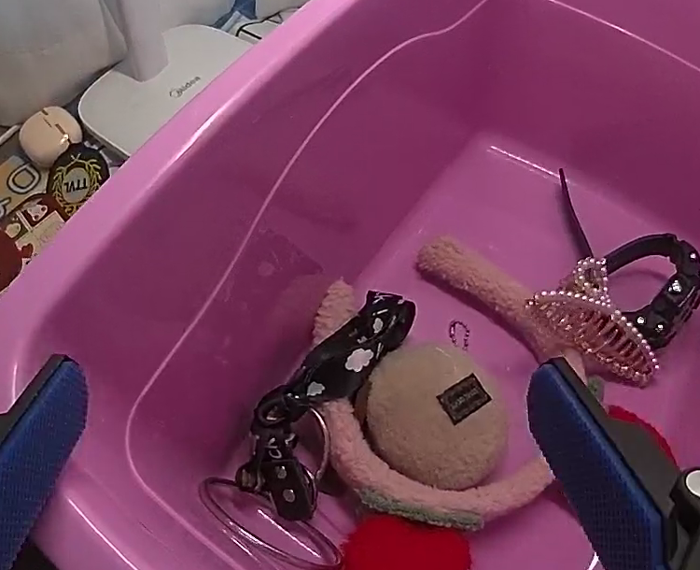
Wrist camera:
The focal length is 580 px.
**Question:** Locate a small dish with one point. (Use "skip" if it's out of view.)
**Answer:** skip

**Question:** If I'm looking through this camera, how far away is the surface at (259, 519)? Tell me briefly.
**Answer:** Estimated at 10.5 inches.

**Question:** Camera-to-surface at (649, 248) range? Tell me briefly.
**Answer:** 12.5 inches, roughly.

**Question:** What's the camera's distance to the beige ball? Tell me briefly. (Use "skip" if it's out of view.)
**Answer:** Approximately 10.1 inches.

